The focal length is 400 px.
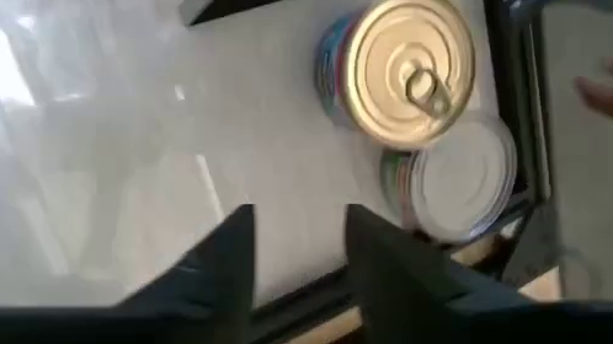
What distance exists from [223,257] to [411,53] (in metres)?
0.19

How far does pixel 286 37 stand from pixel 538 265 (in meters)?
0.29

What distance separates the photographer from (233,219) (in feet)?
0.30

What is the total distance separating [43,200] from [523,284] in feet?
1.21

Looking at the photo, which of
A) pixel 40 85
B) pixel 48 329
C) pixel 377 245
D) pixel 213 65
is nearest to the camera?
pixel 48 329

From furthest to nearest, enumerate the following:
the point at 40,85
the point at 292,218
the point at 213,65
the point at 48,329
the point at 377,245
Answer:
the point at 292,218, the point at 213,65, the point at 40,85, the point at 377,245, the point at 48,329

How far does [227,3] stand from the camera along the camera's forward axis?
221 millimetres

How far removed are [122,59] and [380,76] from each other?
5.53 inches

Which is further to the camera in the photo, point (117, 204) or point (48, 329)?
point (117, 204)

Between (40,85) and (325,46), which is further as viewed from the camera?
(325,46)

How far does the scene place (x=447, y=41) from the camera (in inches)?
8.97

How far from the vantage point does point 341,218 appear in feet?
0.93

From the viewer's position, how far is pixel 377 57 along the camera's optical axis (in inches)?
8.48

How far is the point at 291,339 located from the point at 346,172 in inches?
4.70

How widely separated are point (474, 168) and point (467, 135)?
0.03 m

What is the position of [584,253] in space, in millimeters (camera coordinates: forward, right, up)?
(393, 257, -76)

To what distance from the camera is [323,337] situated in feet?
0.93

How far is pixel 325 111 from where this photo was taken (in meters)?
0.25

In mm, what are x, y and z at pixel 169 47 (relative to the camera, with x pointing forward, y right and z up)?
(214, -76, 69)

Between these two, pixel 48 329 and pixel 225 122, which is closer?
pixel 48 329

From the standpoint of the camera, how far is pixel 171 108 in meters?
0.22

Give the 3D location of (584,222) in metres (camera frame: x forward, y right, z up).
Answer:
(0.385, 0.252, -0.046)

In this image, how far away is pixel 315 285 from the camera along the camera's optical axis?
280mm
